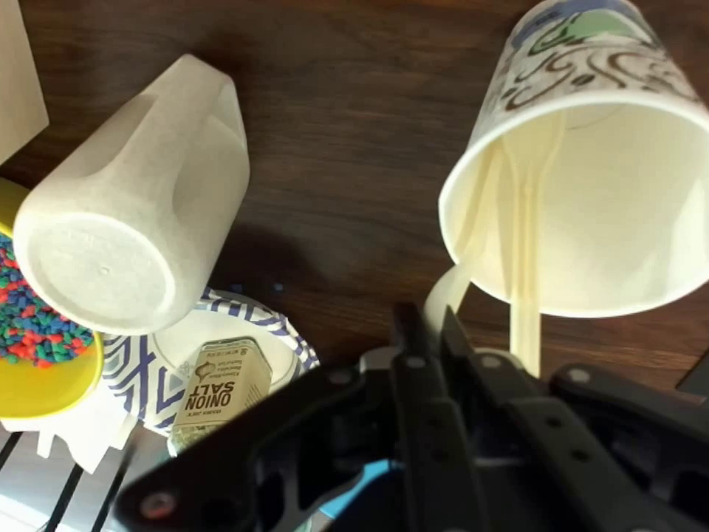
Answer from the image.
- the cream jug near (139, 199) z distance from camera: 19.7cm.
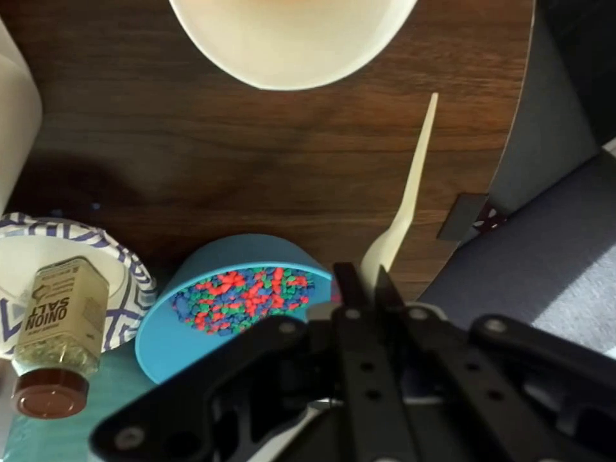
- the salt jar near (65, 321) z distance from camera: 30.7cm.
